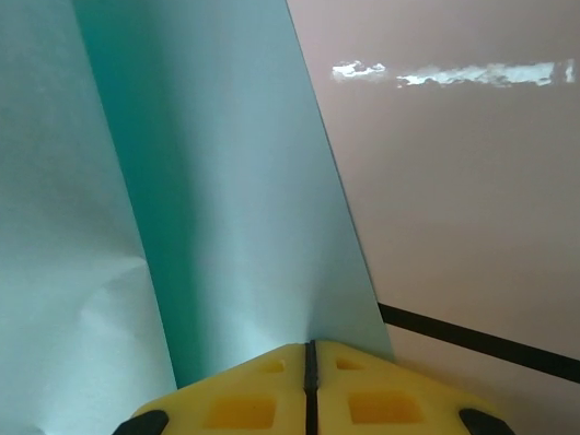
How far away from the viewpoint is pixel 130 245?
0.095m

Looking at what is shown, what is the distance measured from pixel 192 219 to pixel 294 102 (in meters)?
0.045

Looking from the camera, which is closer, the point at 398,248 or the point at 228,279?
the point at 398,248

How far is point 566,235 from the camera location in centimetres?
5.5

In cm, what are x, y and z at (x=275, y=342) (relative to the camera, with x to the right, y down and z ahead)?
(-0.3, 2.9, 10.2)

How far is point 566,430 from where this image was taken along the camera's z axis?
0.066m

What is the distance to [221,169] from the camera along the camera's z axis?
0.305ft

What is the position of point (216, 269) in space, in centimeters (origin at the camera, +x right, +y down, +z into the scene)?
(-1.8, 1.3, 10.7)

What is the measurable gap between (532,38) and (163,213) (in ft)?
0.301

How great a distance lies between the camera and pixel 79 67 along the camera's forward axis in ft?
0.271

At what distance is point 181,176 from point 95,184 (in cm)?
2.1

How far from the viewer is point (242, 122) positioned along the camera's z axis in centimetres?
8.4

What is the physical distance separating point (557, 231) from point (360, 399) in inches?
1.56

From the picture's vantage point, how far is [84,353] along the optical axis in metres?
0.097

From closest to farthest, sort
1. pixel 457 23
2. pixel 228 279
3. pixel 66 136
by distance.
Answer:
1. pixel 457 23
2. pixel 66 136
3. pixel 228 279

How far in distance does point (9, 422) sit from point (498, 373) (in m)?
0.097

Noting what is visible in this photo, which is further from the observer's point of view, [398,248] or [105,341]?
[105,341]

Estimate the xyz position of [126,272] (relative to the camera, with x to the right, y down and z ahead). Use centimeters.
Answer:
(-3.6, 1.2, 9.6)

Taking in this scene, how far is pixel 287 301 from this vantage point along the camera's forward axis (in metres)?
0.095

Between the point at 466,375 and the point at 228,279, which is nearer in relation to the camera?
the point at 466,375

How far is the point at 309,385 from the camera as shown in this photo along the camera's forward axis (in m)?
0.075

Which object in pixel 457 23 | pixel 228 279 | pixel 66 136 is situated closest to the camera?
pixel 457 23

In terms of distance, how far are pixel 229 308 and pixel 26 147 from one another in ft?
0.189
